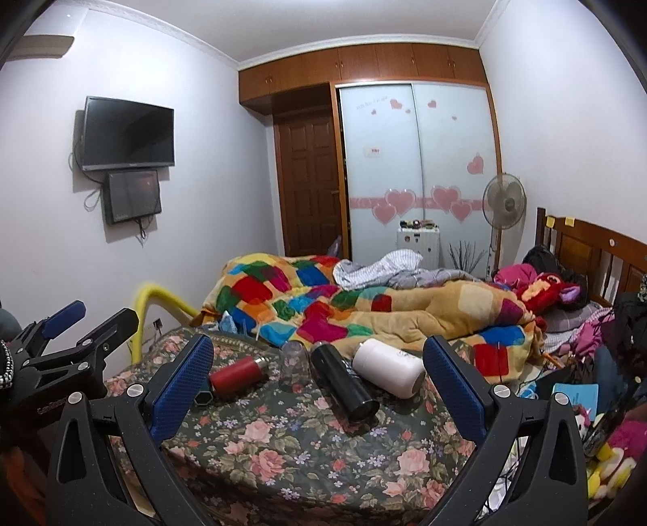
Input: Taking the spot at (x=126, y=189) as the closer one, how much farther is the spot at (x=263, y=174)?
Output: by 1.82 m
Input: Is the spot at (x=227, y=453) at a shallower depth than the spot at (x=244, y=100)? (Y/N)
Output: Y.
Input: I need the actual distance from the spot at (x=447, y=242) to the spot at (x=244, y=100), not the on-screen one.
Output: They're about 2.56 m apart.
